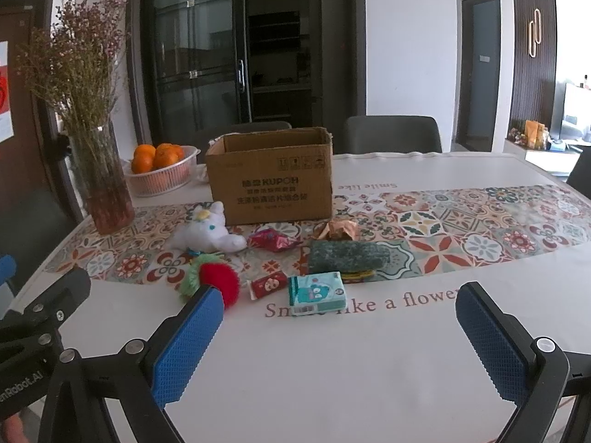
Question: What's the grasp width for the teal tissue pack (cm)?
Answer: 7 centimetres

Question: Work out how far the teal tissue pack at pixel 320,292 is from the white plush at pixel 205,234. I need it in cm.
Answer: 22 centimetres

Question: From the camera's point of view, which is nearer: the teal tissue pack or the white plush?
Answer: The teal tissue pack

